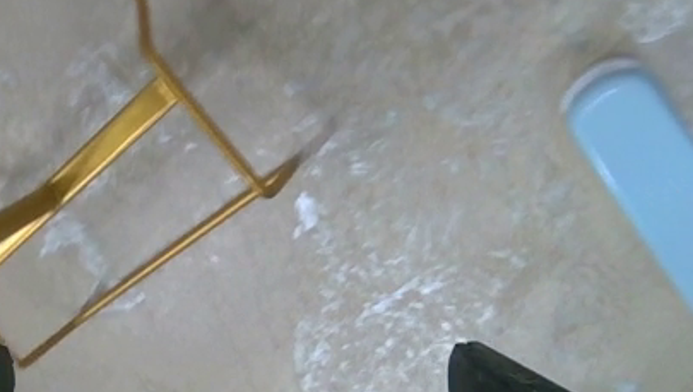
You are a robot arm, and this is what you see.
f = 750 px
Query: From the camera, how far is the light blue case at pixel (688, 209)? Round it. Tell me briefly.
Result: Somewhere near 24 centimetres.
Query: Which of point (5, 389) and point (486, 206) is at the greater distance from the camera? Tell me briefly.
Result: Point (486, 206), I'd say.
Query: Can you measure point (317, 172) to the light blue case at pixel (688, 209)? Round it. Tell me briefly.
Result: About 14 centimetres, straight-line.
